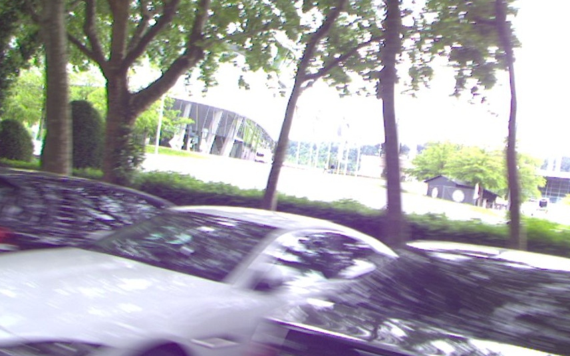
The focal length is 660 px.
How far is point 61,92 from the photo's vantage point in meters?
12.3

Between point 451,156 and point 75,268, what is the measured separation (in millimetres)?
74226

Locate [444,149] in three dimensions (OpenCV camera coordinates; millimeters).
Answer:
(19384, -3372, 78176)

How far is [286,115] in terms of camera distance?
58.6ft

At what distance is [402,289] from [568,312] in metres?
0.81

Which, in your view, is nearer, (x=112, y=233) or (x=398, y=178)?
(x=112, y=233)

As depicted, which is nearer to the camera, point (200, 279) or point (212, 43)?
point (200, 279)

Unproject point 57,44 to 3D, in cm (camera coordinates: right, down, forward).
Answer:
(-396, -226, 1216)

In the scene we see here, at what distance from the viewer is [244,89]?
2193 cm

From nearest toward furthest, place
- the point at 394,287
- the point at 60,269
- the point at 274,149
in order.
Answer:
the point at 394,287
the point at 60,269
the point at 274,149

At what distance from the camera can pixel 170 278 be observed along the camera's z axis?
3969 mm

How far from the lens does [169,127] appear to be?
73.0m

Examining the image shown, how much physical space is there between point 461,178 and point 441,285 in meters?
70.2

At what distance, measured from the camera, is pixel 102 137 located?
26.7 meters

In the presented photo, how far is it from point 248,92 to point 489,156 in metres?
54.6

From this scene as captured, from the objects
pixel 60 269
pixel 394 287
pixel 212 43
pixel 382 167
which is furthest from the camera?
pixel 212 43

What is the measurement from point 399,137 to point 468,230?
7.92 metres

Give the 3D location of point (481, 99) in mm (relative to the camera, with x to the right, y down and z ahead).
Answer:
(5790, -2219, 18862)

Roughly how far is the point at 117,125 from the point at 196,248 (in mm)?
16490

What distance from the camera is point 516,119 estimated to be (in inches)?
533

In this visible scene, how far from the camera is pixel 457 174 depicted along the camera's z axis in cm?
7183

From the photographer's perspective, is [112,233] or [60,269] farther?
[112,233]

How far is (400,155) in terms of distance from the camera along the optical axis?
27.7 feet
